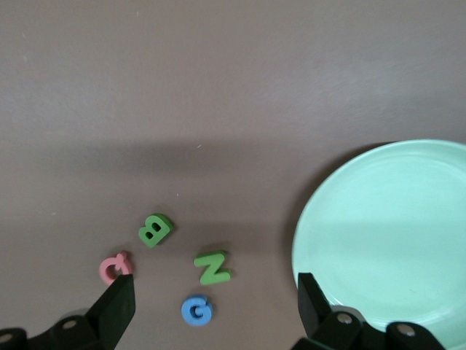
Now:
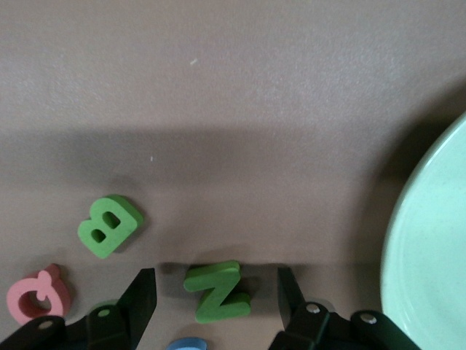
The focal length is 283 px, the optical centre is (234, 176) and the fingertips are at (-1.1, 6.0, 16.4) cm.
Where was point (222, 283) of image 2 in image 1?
[214, 262]
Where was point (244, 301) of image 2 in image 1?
[226, 271]
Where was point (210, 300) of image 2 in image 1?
[208, 271]
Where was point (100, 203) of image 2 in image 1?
[150, 218]
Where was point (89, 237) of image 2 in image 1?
[144, 236]
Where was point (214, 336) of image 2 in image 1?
[211, 293]
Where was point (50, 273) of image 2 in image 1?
[122, 255]
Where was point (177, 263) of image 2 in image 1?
[190, 250]
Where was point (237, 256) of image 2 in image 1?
[223, 247]
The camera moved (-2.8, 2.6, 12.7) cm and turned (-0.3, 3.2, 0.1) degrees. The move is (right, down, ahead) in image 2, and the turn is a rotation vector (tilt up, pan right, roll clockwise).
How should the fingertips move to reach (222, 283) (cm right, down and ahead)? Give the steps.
Same point in image 1: (214, 262)
Lens distortion: small
Without the rotation = (214, 262) rotated by (0.3, -3.2, -0.1) degrees = (198, 261)
Disparity in x = 198 - 222 = -24 px
Pixels from centre = 198 - 234 = -36 px
Depth = (focal length * move right - pixels from centre * move ahead) / disparity = (283 * (-2.8) - (-36) * 12.7) / (-24) = (-792.4 - (-457.2)) / (-24) = -335.2 / (-24) = 14.0 cm
Right of the camera = (x - centre x) * depth / focal length = (222 - 234) * 14.0 / 283 = -0.6 cm
Down from the camera = (y - centre y) * depth / focal length = (283 - 176) * 14.0 / 283 = 5.3 cm
From the fingertips = (right, down, depth) - fingertips = (-0.6, 5.3, 14.0) - (-1.1, 6.0, 16.4) = (0.5, -0.7, -2.4) cm
If I closed now, would that point be between the fingertips? yes
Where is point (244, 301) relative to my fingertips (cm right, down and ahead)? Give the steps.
Same point in image 1: (226, 271)
Lens distortion: small
Without the rotation = (226, 271) rotated by (0.3, -3.2, -0.1) degrees = (210, 270)
Disparity in x = 210 - 244 = -34 px
Pixels from centre = 210 - 234 = -24 px
Depth = (focal length * move right - pixels from centre * move ahead) / disparity = (283 * (-2.8) - (-24) * 12.7) / (-34) = (-792.4 - (-304.8)) / (-34) = -487.6 / (-34) = 14.3 cm
Right of the camera = (x - centre x) * depth / focal length = (244 - 234) * 14.3 / 283 = 0.5 cm
Down from the camera = (y - centre y) * depth / focal length = (301 - 176) * 14.3 / 283 = 6.3 cm
From the fingertips = (right, down, depth) - fingertips = (0.5, 6.3, 14.3) - (-1.1, 6.0, 16.4) = (1.6, 0.3, -2.1) cm
If I closed now, would that point be between the fingertips? yes
